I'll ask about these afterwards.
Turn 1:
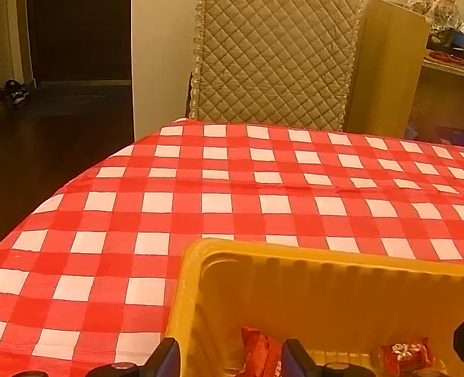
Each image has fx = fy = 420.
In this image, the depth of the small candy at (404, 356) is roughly 230 millimeters.
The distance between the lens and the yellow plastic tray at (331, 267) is 234 millimeters.
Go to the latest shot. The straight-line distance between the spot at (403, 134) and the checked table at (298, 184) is 688 millimeters.
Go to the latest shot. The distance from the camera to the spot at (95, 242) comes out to 332 millimeters.
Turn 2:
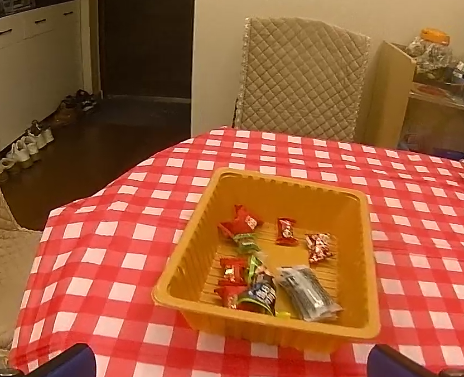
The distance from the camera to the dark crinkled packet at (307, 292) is 441 millimeters.
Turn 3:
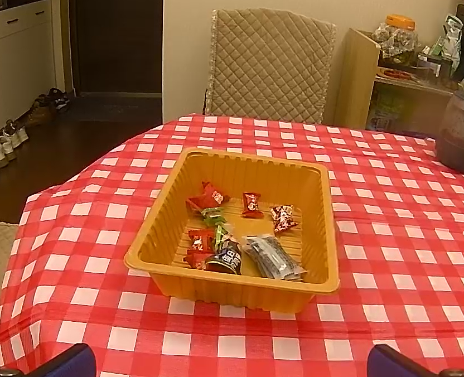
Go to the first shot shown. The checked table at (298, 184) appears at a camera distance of 427 millimeters.
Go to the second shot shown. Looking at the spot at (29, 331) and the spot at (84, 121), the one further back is the spot at (84, 121).
